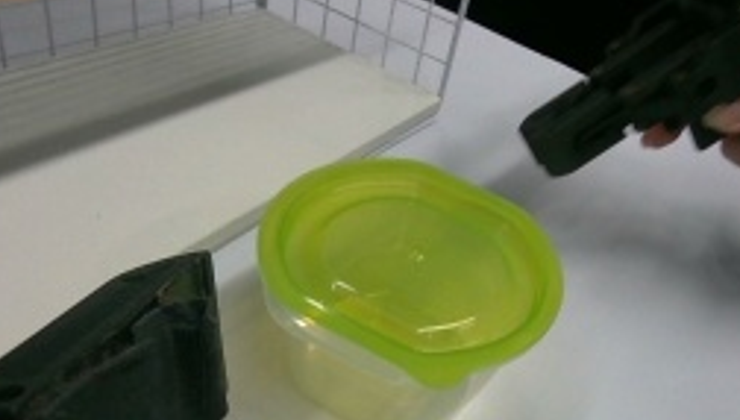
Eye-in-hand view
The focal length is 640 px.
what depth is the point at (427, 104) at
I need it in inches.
The point at (427, 104) sits about 16.2 in away.
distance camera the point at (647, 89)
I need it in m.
0.261 m.
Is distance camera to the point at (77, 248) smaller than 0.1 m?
no
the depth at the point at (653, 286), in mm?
The depth is 326 mm.
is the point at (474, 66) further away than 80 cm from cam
no
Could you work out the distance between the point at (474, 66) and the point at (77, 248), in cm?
34.2 cm
